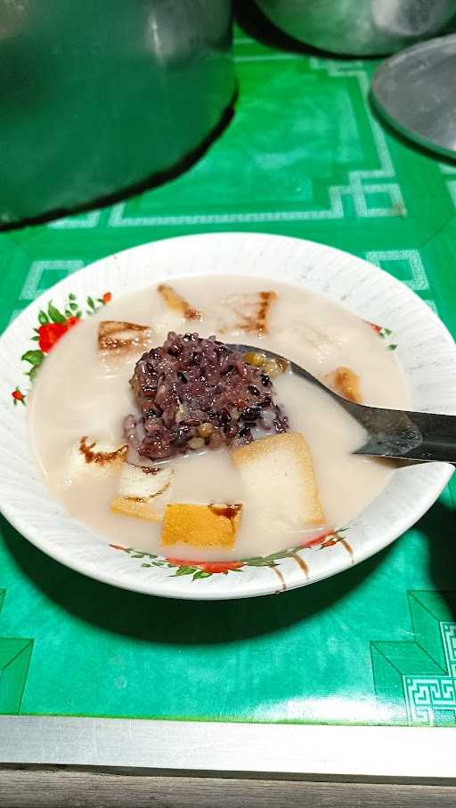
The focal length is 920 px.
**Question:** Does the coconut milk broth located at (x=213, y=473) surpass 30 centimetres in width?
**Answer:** no

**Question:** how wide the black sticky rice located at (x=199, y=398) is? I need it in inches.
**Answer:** The real width of the black sticky rice located at (x=199, y=398) is roughly 2.1 inches.

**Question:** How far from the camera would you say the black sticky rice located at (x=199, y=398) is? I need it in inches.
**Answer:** In this image, the depth of the black sticky rice located at (x=199, y=398) is roughly 14.0 inches.

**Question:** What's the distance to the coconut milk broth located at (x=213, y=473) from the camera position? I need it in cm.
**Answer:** The coconut milk broth located at (x=213, y=473) appears at a camera distance of 35.5 centimetres.

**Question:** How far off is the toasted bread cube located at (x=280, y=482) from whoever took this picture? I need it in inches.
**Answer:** The toasted bread cube located at (x=280, y=482) sits 13.5 inches from the camera.

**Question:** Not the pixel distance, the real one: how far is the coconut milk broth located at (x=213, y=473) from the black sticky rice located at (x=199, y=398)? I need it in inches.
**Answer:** The distance of the coconut milk broth located at (x=213, y=473) from the black sticky rice located at (x=199, y=398) is about 1.2 inches.

